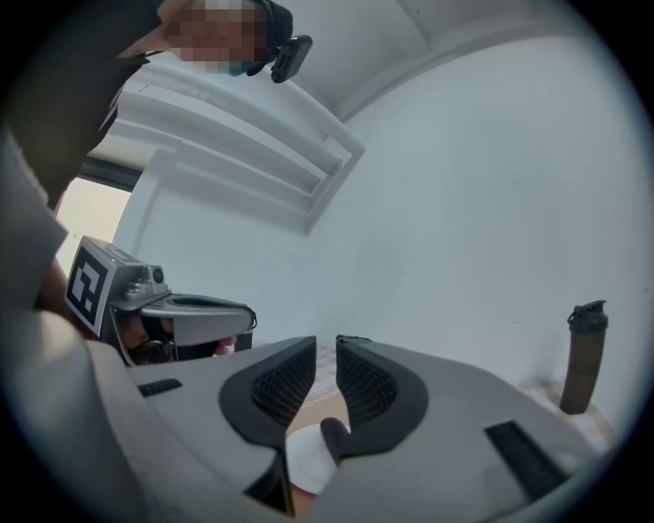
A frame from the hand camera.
Tell me how far into the scene the spot at (404, 127) sits, measured from the camera.
a. 0.423 m b. 0.926 m c. 0.286 m d. 0.626 m
Answer:
d
what is distance of the spot at (198, 218) to the camera
a. 0.448 m b. 0.643 m c. 0.312 m
Answer:
b
Tell me if the spot at (380, 184) is farther away than the spot at (319, 340).
a. Yes b. No
Answer:
b
Does the spot at (340, 206) lie farther from the camera than the spot at (189, 253)?
a. Yes b. No
Answer:
a
Checking: how far is the spot at (368, 125) from my camera right now?
a. 0.831 m b. 0.401 m c. 0.194 m
Answer:
a
